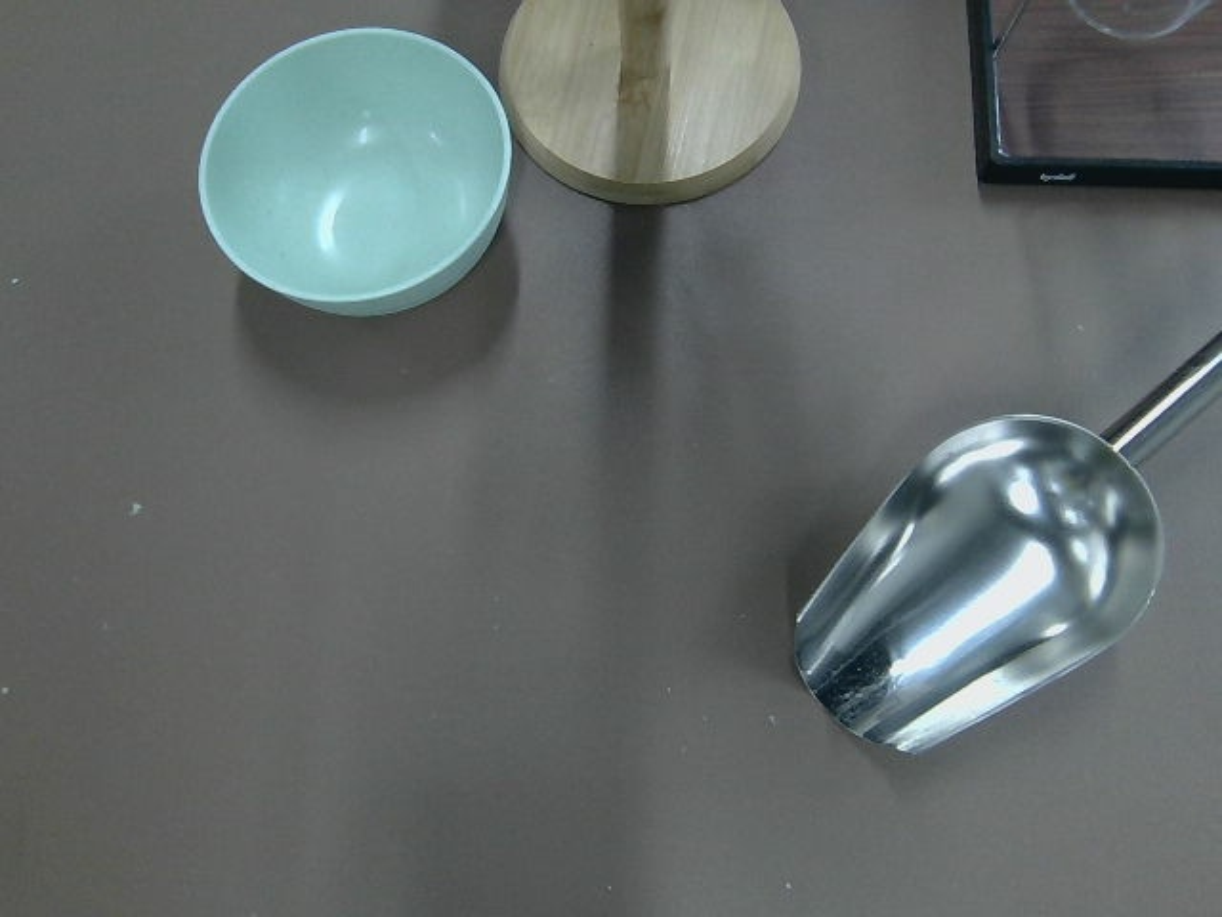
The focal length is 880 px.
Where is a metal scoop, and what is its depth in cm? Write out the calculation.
Pixel: (982, 583)
Endpoints: (968, 427), (1093, 655)
Apparent size = √((1093 − 968)² + (655 − 427)²) = 260 px
Real size ≈ 9.7 cm
Distance from the camera = focal length × real size / apparent size = 880 × 9.7 / 260 = 32.8 cm
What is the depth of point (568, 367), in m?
0.41
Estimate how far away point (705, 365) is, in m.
0.41
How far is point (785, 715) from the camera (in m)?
0.36
